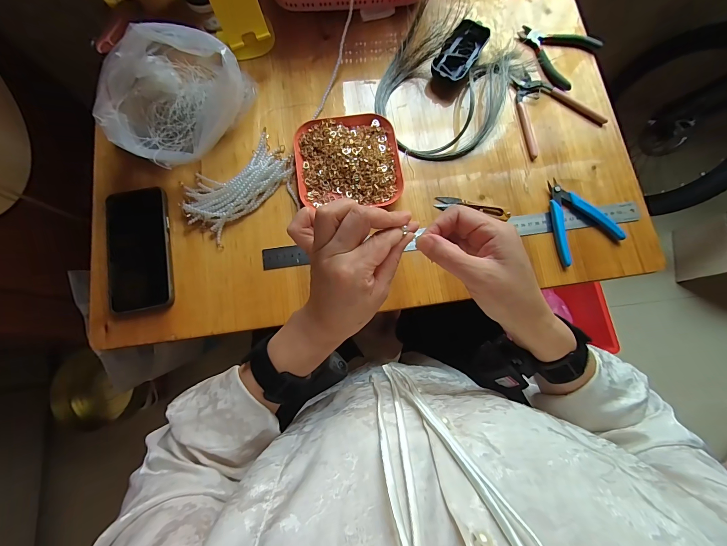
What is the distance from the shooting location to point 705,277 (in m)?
1.11

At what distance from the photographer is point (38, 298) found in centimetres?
68.4

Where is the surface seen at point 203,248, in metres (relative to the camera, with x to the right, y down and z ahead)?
(-0.216, -0.034, 0.425)

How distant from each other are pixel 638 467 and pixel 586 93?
0.52 metres

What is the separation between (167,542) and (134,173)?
449 mm

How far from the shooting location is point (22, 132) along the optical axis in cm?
62.5

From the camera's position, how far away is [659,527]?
0.17 m

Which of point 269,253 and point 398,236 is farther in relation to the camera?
point 269,253

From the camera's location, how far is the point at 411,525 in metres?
0.17

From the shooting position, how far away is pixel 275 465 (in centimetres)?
22.5

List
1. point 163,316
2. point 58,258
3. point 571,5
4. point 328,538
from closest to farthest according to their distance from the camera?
point 328,538
point 163,316
point 571,5
point 58,258

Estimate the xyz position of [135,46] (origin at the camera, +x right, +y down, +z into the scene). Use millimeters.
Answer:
(-260, -259, 358)

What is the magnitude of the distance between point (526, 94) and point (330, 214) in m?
0.43

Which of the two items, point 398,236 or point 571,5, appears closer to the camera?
point 398,236

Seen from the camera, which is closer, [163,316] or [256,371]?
[256,371]

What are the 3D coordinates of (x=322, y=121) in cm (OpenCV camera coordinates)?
(-5.9, -21.6, 44.8)

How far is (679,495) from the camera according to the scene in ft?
0.62

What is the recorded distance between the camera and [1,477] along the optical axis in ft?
2.81

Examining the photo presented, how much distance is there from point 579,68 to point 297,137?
17.47 inches

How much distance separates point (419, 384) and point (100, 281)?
0.43 m

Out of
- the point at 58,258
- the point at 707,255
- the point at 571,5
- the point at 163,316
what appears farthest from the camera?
the point at 707,255

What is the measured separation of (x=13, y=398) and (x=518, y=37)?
4.968ft

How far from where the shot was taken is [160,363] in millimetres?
742
